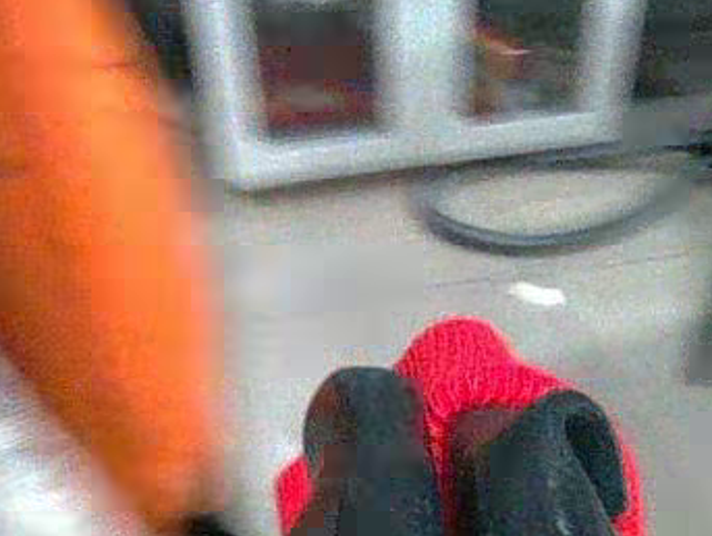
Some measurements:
Operator: Give a pixel on the red fabric, and its distance along the optical axis in inches.
Robot: <468, 366>, 4.0in
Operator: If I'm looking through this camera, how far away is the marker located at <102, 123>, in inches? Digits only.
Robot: not in view
Operator: How much distance separates the camera from pixel <472, 374>, in inches? Digits only.
Robot: 3.9
